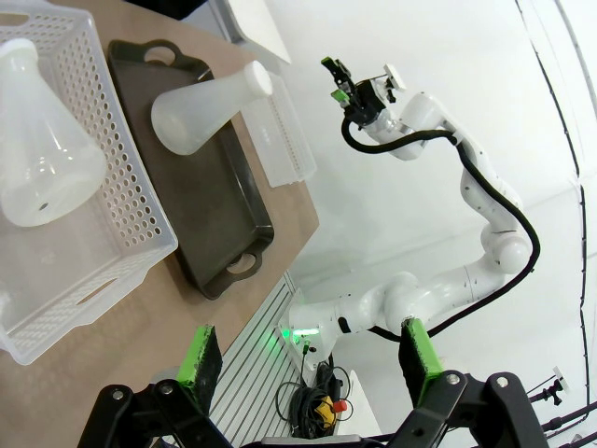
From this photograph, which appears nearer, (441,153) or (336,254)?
(441,153)

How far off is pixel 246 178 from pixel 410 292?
0.545 meters

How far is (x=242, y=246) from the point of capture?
592 millimetres

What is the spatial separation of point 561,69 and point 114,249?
1.905 metres

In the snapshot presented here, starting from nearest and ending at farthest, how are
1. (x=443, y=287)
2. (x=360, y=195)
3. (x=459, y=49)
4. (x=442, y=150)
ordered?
(x=443, y=287)
(x=459, y=49)
(x=442, y=150)
(x=360, y=195)

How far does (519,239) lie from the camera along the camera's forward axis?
0.729 metres

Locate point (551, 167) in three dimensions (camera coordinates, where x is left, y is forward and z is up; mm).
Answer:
(-1296, 1365, 311)

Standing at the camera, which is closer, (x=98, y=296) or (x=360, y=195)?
(x=98, y=296)

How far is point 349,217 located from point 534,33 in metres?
1.424

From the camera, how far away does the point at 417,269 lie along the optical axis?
1.863m

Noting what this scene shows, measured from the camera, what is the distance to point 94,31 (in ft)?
0.870

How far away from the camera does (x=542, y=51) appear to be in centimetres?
117.3

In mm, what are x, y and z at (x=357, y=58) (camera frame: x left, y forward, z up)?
(-282, 1444, 803)

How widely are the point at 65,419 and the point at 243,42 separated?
3.775 ft

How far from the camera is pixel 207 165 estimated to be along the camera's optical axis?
1.830ft

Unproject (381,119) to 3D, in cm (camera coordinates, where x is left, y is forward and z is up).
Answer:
(-18.9, 72.7, 24.6)

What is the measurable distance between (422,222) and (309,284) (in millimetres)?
757

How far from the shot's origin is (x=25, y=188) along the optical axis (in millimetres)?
195

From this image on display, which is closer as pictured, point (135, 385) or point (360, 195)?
point (135, 385)

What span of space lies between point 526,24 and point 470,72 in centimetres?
42.9

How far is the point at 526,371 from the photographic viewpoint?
5.899ft

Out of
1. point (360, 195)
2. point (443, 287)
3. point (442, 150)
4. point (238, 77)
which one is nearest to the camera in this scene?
point (238, 77)

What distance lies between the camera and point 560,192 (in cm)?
139.5
